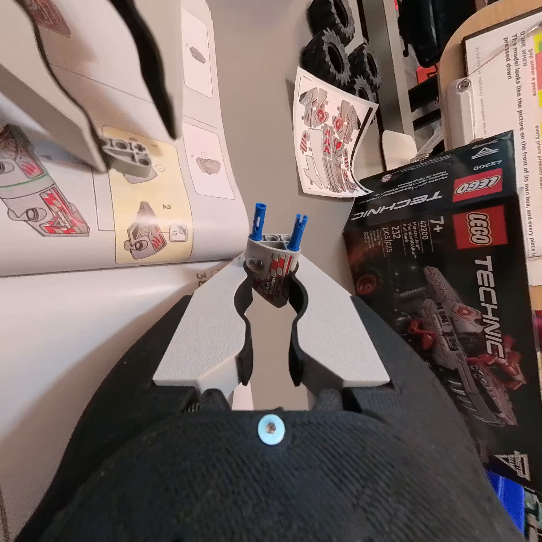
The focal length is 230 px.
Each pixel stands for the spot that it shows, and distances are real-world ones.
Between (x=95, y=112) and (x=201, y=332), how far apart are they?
0.131 metres

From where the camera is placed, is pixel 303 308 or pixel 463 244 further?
pixel 463 244

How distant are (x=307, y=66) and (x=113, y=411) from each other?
31.2 cm

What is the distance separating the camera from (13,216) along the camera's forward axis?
87 mm

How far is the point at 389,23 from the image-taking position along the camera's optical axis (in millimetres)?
408

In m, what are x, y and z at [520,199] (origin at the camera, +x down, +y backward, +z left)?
(-0.081, -0.258, -0.283)

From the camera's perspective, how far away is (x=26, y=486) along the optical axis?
96 mm

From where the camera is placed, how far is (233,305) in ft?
0.288

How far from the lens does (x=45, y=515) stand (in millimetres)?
41

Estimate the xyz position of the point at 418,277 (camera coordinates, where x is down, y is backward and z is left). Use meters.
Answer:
(0.007, -0.222, -0.144)

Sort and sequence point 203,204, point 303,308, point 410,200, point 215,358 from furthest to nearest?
1. point 410,200
2. point 203,204
3. point 303,308
4. point 215,358

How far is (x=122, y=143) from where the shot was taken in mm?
116

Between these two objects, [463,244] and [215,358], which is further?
[463,244]

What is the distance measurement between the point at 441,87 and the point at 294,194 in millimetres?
235

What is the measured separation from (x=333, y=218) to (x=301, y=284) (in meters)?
0.179

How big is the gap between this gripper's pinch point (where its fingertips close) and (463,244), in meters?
0.165

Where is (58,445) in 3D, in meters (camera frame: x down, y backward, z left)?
(0.079, -0.103, 0.096)

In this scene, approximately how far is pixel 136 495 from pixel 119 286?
0.104 m

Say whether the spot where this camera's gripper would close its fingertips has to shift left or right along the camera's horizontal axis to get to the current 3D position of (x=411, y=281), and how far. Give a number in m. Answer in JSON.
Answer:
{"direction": "right", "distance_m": 0.140}

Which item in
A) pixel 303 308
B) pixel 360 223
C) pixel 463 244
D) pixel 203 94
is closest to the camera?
pixel 303 308

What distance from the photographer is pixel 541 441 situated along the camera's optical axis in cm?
18.9

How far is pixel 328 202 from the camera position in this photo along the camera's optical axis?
25.3cm

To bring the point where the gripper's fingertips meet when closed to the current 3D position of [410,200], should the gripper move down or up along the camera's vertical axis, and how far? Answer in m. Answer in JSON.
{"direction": "up", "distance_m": 0.056}

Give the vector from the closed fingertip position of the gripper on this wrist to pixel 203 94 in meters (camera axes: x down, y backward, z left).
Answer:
(-0.111, -0.009, 0.048)

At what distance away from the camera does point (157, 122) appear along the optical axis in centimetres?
13.9

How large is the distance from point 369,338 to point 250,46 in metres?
0.248

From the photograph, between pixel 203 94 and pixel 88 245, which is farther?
pixel 203 94
